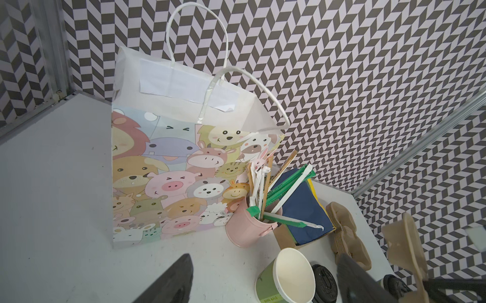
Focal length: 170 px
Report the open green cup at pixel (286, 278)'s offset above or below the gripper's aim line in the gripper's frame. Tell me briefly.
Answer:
Move 26.2 cm down.
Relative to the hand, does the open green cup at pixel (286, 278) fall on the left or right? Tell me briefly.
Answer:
Right, judging by the image.
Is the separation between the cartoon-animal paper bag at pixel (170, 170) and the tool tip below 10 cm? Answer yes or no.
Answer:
No.
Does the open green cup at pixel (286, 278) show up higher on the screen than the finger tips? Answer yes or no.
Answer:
No.
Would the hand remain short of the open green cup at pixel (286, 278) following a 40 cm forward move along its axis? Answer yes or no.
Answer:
No.
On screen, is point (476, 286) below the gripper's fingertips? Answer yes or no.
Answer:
Yes.
